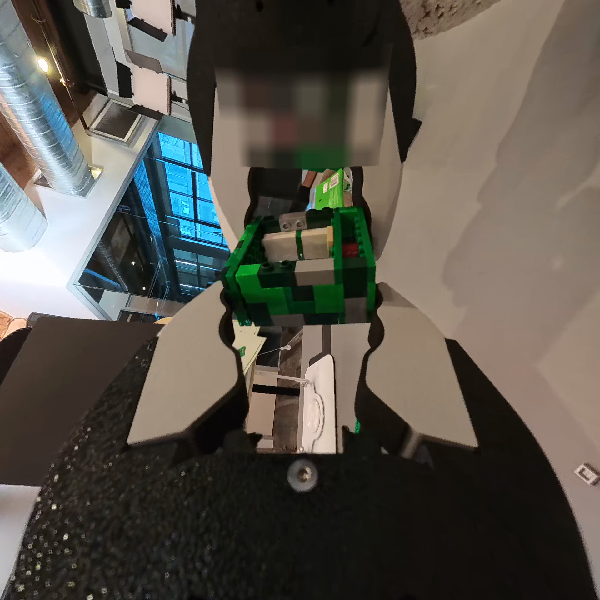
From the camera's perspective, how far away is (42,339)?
1.656 feet

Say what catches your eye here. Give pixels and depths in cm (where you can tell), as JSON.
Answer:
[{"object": "white tray", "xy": [319, 406], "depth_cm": 50.3}, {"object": "green band", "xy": [300, 243]}, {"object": "grey tabletop", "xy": [487, 194], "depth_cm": 24.7}]

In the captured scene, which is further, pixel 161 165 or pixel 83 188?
pixel 161 165

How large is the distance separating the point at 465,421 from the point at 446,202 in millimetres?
304

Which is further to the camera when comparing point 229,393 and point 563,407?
point 563,407

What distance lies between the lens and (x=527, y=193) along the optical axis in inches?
8.28

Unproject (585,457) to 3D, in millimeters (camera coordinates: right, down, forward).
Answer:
(170, 94, 150)

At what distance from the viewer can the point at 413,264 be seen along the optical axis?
331 millimetres

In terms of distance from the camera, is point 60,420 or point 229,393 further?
point 60,420

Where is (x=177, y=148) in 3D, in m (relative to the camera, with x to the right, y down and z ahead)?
(-2.060, -2.562, 4.250)

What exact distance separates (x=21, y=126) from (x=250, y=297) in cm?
330.4

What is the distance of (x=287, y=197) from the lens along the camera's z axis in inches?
63.22

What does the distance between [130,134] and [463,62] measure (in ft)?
13.49

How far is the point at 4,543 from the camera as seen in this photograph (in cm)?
245.6

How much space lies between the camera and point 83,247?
251.7cm

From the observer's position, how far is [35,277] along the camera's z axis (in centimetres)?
228.9

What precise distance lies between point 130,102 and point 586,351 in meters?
4.93

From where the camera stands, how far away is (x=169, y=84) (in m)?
1.57
